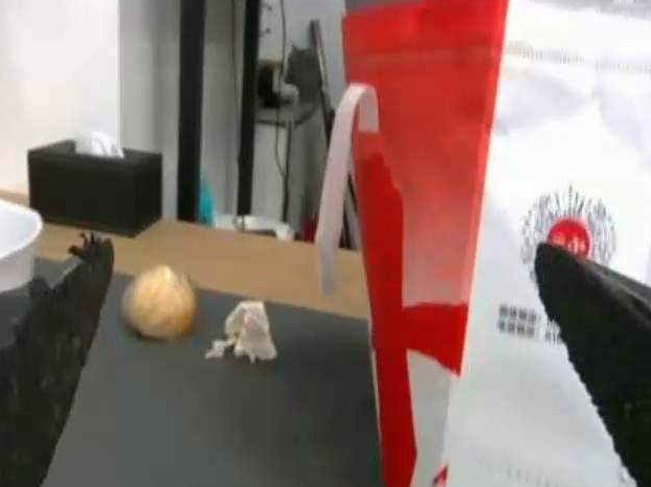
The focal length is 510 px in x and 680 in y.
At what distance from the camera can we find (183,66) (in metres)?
1.05

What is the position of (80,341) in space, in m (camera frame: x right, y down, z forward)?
(-0.051, 0.015, 0.102)

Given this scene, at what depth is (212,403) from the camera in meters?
0.48

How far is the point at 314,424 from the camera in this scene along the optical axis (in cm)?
48.3

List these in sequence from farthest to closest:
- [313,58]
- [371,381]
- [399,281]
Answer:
[313,58] > [371,381] > [399,281]

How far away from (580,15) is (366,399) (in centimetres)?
34.5

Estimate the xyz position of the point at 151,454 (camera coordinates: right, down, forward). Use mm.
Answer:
(-148, 134, 416)

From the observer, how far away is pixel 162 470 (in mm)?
403

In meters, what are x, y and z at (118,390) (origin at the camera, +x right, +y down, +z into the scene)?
(-0.204, 0.108, 0.483)

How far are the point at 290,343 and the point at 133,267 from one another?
291 mm

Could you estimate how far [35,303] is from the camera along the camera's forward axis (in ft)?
0.29

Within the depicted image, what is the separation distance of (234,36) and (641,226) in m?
1.34

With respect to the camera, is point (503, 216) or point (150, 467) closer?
point (503, 216)

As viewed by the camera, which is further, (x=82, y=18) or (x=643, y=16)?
(x=82, y=18)

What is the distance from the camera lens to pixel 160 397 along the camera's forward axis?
0.48 meters

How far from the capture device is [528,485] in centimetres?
29.5

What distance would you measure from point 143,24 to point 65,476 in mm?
797

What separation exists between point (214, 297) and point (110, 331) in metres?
0.15

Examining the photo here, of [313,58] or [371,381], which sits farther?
[313,58]

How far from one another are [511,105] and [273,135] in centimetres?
188.1

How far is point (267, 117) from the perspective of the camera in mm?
2058

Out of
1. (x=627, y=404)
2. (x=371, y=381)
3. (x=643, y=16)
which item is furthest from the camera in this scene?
(x=371, y=381)

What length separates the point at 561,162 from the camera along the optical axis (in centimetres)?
27.6
